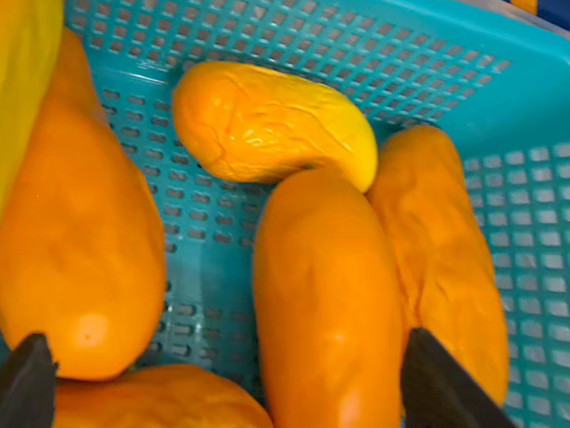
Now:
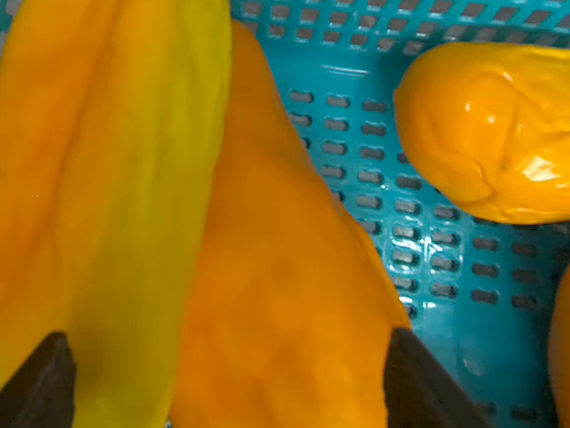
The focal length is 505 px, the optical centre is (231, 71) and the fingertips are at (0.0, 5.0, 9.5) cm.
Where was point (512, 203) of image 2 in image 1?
[234, 158]
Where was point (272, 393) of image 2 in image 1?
[63, 249]
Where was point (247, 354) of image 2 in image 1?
[48, 226]
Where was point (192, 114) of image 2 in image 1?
[32, 58]
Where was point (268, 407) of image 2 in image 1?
[59, 257]
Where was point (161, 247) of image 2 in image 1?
[2, 131]
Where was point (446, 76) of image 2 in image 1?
[201, 77]
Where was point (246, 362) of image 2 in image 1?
[46, 231]
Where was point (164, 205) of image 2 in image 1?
[7, 103]
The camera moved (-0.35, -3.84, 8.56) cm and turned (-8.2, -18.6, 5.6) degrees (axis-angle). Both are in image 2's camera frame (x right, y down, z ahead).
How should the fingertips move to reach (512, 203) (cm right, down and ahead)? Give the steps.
Same point in image 1: (234, 158)
Lens distortion: small
Without the rotation = (234, 158) rotated by (8.2, 18.6, -5.6) degrees = (409, 78)
Shift in y = 78 − 203 = -125 px
Pixels from centre = 78 − 71 = 7 px
Depth = (focal length × move down − pixels from centre × move ahead) / shift = (505 × (-3.84) − 7 × 8.56) / (-125) = (-1939.2 − 59.92) / (-125) = -1999.12 / (-125) = 16.0 cm
Right of the camera ≈ 8.9 cm
Down from the camera ≈ 3.9 cm
Offset = (right, down, depth) − fingertips = (8.9, 3.9, 16.0) − (0.0, 5.0, 9.5) = (8.9, -1.1, 6.5) cm
Between the fingers? no
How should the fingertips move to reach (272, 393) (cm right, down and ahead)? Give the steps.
Same point in image 1: (63, 249)
Lens distortion: small
Without the rotation = (63, 249) rotated by (8.2, 18.6, -5.6) degrees = (249, 171)
Shift in y = 171 − 393 = -222 px
Pixels from centre = 171 − 71 = 100 px
Depth = (focal length × move down − pixels from centre × move ahead) / shift = (505 × (-3.84) − 100 × 8.56) / (-222) = (-1939.2 − 856) / (-222) = -2795.2 / (-222) = 12.6 cm
Right of the camera ≈ 1.0 cm
Down from the camera ≈ 7.5 cm
Offset = (right, down, depth) − fingertips = (1.0, 7.5, 12.6) − (0.0, 5.0, 9.5) = (1.0, 2.5, 3.1) cm
Between the fingers? no
